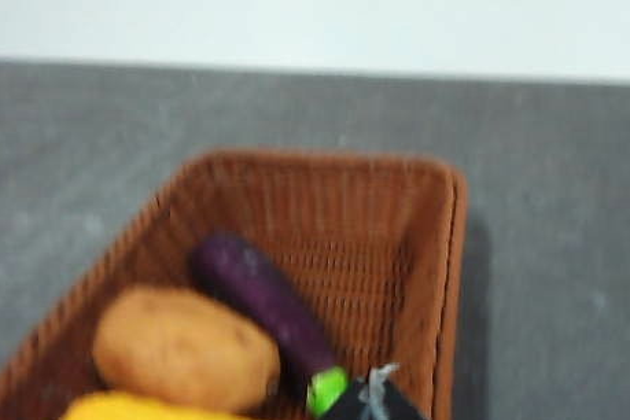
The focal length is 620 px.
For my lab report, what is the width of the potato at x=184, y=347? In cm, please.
That'd be about 5.4 cm.
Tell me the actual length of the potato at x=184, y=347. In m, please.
0.087 m, roughly.
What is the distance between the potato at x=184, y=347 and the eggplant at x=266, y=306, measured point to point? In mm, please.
My estimate is 56 mm.
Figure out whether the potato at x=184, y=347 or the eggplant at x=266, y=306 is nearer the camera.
Looks like the potato.
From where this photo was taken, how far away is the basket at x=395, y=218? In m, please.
I'd say 0.434 m.
